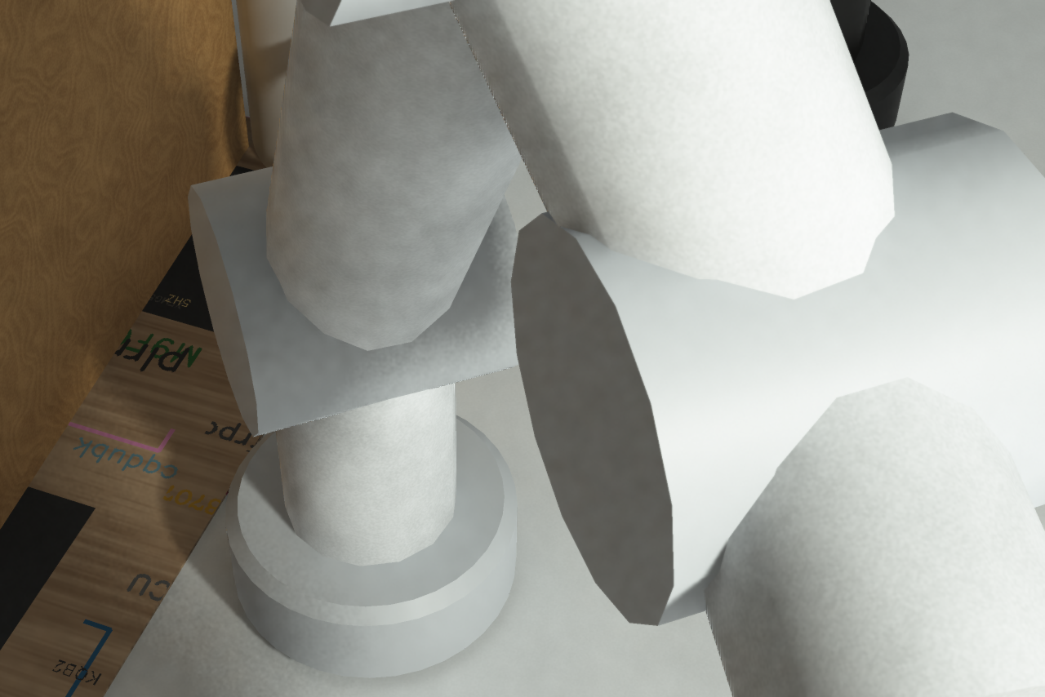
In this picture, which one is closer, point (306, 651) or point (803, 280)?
point (803, 280)

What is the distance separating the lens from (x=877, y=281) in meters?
0.266

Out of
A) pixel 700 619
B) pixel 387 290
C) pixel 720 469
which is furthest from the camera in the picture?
pixel 700 619

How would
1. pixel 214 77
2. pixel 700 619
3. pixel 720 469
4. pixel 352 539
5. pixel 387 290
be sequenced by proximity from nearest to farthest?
pixel 720 469, pixel 387 290, pixel 352 539, pixel 700 619, pixel 214 77

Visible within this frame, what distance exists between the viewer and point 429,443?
0.502 metres

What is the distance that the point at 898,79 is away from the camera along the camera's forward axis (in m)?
0.695

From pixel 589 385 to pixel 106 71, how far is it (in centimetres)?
34.0

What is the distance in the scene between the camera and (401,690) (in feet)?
1.779

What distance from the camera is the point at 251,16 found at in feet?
2.122

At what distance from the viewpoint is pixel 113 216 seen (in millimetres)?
605

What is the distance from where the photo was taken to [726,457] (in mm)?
258

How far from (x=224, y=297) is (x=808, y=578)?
23.9 cm

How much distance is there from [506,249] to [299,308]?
0.180 ft

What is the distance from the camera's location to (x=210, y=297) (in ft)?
1.609

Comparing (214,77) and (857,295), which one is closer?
(857,295)

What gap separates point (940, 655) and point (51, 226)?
15.31 inches

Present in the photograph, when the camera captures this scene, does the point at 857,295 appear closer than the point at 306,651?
Yes

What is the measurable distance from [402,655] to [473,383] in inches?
4.84

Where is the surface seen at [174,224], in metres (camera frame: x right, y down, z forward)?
(-0.126, -0.045, 0.656)

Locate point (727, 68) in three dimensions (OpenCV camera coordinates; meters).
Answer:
(0.028, -0.039, 0.250)

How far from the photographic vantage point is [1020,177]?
0.279 m

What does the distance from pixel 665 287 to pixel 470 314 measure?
0.201m

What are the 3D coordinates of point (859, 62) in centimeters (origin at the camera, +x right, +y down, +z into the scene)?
(12.9, -11.0, 69.7)
